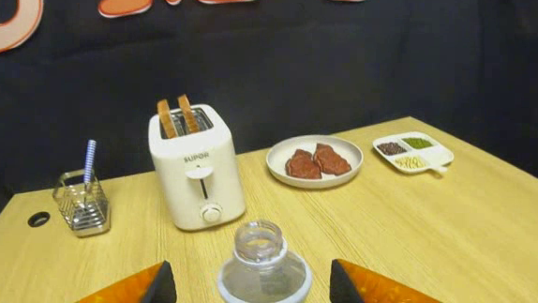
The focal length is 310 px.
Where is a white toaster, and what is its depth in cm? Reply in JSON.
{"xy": [196, 155], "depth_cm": 41.6}
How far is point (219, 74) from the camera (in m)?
0.681
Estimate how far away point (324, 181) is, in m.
0.526
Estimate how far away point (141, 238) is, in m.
0.456
